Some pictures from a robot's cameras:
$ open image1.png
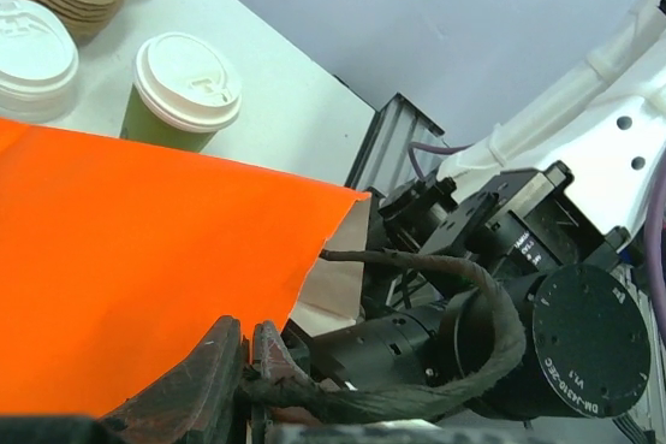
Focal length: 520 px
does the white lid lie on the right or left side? left
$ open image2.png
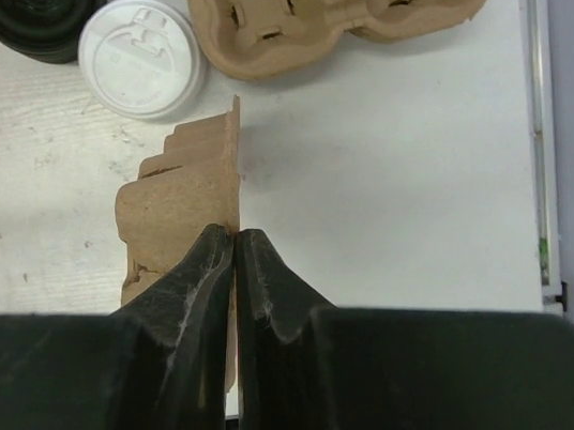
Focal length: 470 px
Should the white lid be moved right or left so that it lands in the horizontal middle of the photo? right
